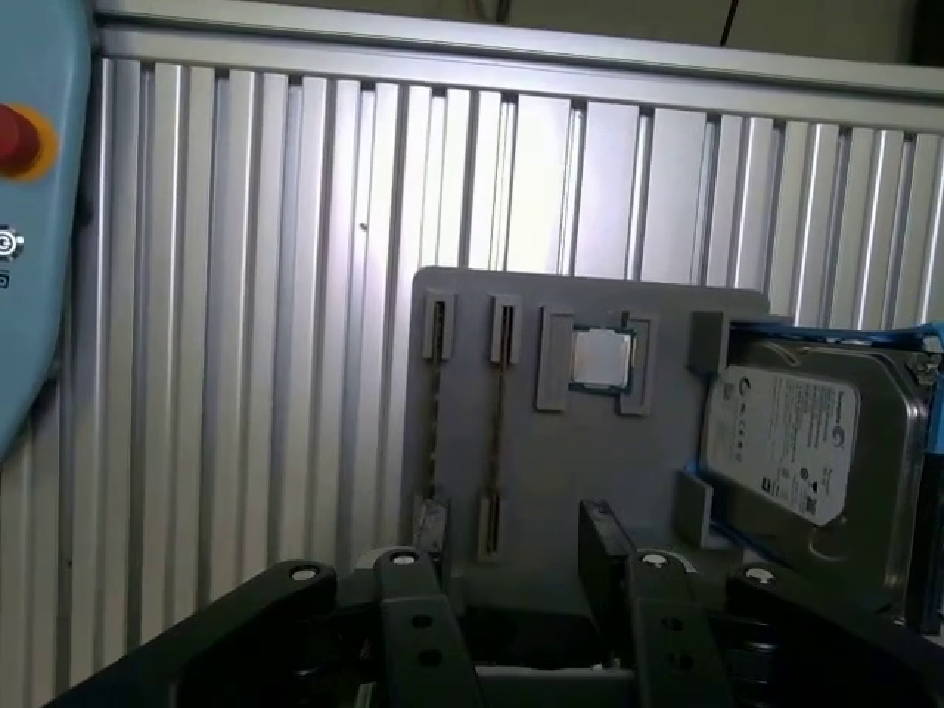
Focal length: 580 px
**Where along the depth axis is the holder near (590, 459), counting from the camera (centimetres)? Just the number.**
33.7

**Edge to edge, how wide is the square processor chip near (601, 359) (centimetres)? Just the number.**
3.2

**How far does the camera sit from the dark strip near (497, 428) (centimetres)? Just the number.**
33.0

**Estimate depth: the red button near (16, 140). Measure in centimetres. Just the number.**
26.9

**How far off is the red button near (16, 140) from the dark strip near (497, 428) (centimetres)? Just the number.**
27.4

